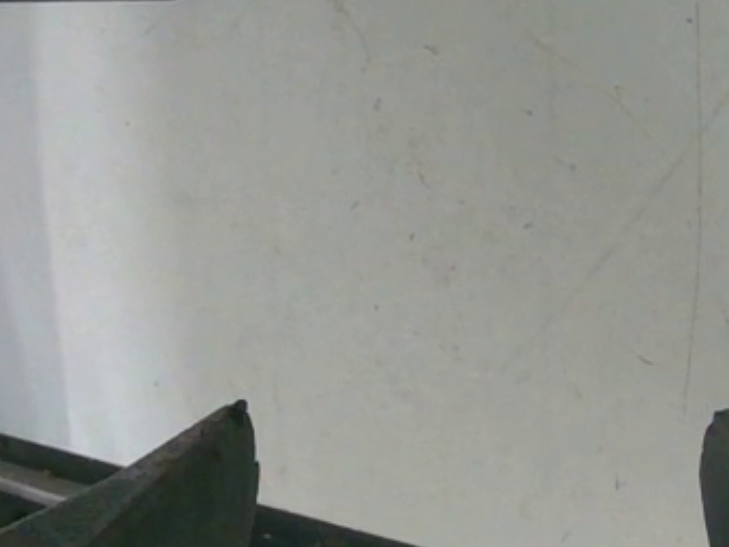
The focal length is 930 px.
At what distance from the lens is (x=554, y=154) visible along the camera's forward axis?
0.384 metres

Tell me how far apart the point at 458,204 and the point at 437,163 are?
2.1cm

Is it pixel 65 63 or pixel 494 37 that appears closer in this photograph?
pixel 494 37

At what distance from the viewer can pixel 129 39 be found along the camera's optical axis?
20.59 inches

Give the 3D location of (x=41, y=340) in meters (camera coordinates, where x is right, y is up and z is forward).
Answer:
(-0.203, -0.044, 0.618)

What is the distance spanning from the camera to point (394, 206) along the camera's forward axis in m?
0.438

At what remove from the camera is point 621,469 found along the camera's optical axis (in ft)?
1.278

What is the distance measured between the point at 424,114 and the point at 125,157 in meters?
0.201

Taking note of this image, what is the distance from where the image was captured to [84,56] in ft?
1.790

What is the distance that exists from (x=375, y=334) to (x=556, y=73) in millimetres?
156

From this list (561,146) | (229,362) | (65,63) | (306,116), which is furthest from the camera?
(65,63)

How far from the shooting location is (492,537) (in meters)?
0.436

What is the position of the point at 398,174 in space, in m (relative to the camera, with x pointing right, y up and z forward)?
(0.017, 0.046, 0.433)

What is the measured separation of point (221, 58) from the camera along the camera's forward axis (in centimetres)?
48.5

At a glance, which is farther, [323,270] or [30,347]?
[30,347]

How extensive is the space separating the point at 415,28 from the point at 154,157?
0.598ft

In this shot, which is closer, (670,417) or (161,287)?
(670,417)

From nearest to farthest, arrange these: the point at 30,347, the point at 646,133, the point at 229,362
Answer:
the point at 646,133
the point at 229,362
the point at 30,347

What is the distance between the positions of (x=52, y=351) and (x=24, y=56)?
18.1 centimetres

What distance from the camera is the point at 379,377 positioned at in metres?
0.460

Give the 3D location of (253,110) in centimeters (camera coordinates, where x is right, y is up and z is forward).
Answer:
(-5.4, 8.1, 47.8)

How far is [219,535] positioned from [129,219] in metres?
0.438

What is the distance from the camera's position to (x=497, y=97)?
39.6 centimetres
